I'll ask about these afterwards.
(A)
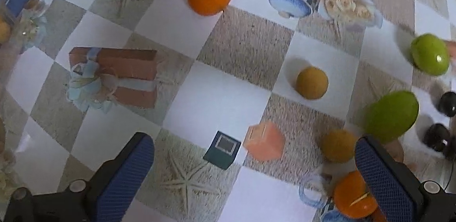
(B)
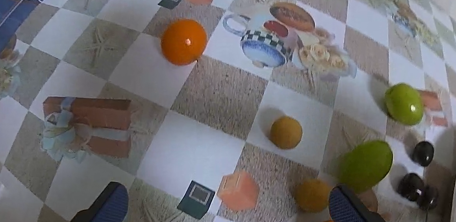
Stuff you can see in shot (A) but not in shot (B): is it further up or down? Down
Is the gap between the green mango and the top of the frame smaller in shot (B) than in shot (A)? No
